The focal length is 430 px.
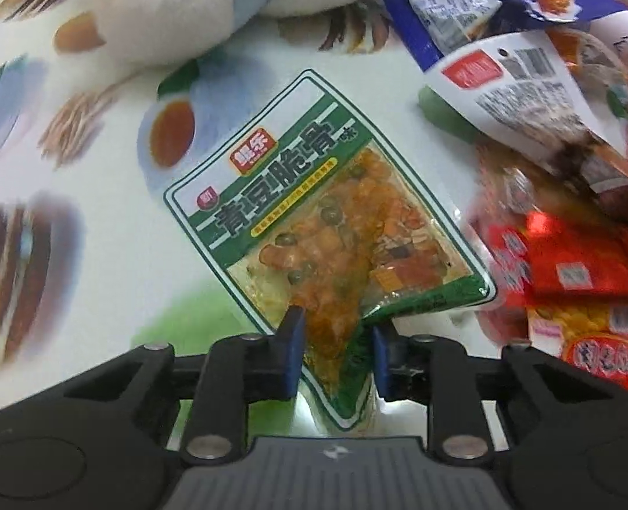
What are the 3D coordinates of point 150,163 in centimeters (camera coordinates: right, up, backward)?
(-8.9, 4.8, -22.0)

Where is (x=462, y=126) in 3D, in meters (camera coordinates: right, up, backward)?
(0.091, 0.078, -0.249)

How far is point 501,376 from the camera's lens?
0.090m

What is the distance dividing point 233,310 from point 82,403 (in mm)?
117

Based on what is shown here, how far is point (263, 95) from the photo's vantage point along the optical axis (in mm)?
250

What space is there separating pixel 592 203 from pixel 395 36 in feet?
0.599

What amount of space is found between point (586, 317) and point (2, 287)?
0.940ft

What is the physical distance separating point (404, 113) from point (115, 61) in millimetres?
201

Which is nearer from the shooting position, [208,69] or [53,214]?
[53,214]

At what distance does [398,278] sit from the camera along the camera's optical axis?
14.4cm

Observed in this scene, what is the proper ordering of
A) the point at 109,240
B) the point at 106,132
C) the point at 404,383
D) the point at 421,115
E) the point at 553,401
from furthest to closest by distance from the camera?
1. the point at 421,115
2. the point at 106,132
3. the point at 109,240
4. the point at 404,383
5. the point at 553,401

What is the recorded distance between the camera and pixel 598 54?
244 mm

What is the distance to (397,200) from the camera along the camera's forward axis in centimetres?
15.4

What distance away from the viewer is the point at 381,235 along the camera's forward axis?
152 millimetres

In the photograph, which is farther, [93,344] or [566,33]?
[566,33]

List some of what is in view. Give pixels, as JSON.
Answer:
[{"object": "green snack packet", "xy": [322, 206]}]

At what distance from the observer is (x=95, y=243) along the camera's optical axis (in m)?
0.195

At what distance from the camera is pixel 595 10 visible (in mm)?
225
